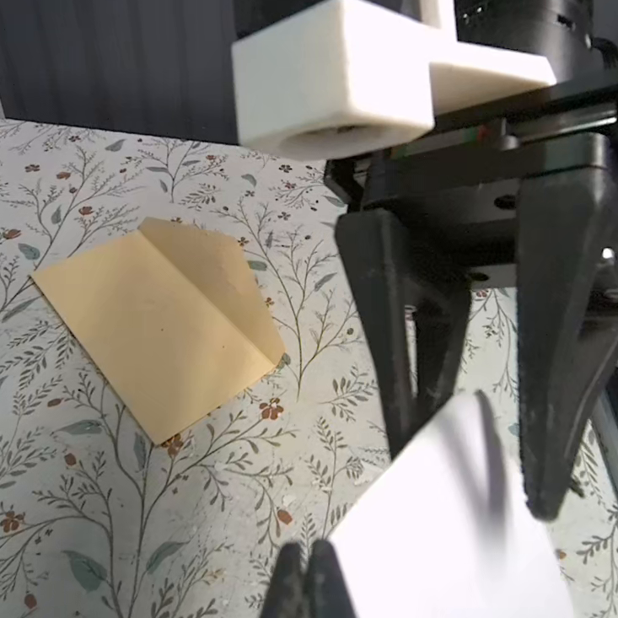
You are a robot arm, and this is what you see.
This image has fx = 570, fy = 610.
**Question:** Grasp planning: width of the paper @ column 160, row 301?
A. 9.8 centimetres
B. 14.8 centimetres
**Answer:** B. 14.8 centimetres

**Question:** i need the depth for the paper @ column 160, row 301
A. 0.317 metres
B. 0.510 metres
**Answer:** B. 0.510 metres

